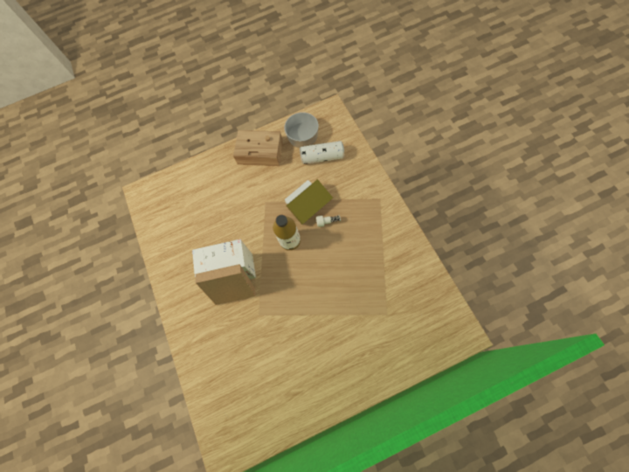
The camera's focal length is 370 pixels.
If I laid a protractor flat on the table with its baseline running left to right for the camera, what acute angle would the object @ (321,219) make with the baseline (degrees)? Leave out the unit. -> 9
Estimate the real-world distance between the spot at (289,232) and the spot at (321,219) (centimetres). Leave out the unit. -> 13.6
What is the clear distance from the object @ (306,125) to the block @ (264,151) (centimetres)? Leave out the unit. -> 1.3
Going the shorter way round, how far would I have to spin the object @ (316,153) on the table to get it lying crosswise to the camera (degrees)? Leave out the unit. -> 7
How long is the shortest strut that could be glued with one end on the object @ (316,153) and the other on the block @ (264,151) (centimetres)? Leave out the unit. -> 6.5
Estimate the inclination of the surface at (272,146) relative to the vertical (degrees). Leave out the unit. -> 89
